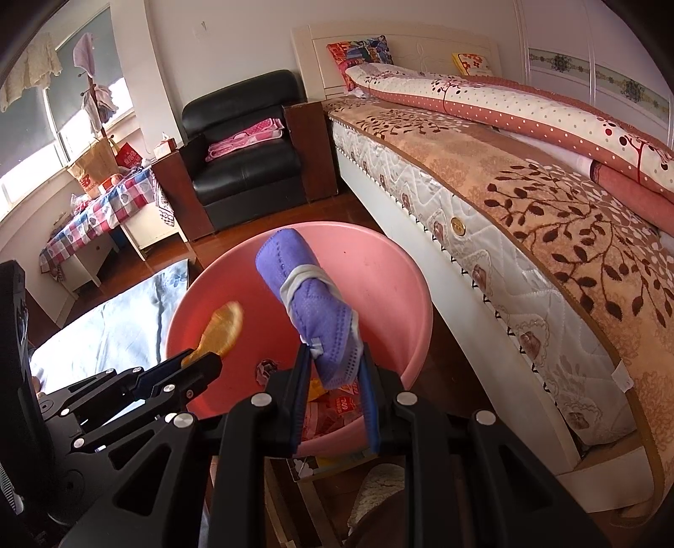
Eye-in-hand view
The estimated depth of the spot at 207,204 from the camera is one hundred eighteen centimetres.
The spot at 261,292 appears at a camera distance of twenty-nine centimetres.
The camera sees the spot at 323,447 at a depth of twelve centimetres.
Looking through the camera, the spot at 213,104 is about one hundred twenty-three centimetres away.
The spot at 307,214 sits one hundred twenty-nine centimetres from the camera.
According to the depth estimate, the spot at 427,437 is six centimetres from the camera.
